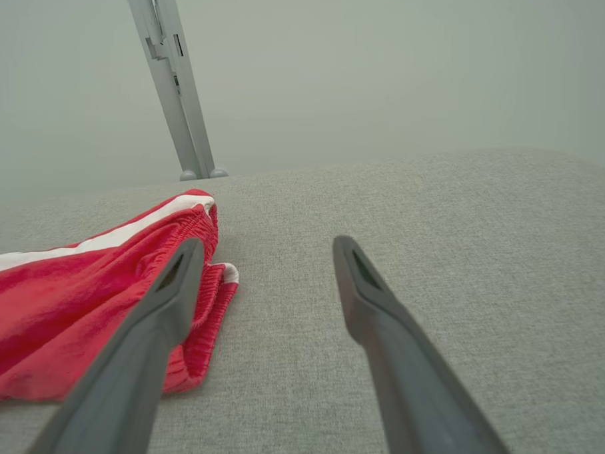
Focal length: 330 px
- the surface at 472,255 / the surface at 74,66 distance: 69.4 cm.
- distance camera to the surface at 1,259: 23.1 cm.
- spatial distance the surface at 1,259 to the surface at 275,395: 24.2 cm.
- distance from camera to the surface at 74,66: 54.8 cm.
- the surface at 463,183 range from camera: 34.1 cm.
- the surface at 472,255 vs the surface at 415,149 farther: The surface at 415,149.
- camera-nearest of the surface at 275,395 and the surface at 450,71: The surface at 275,395.
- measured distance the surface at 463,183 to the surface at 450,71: 37.0 cm.
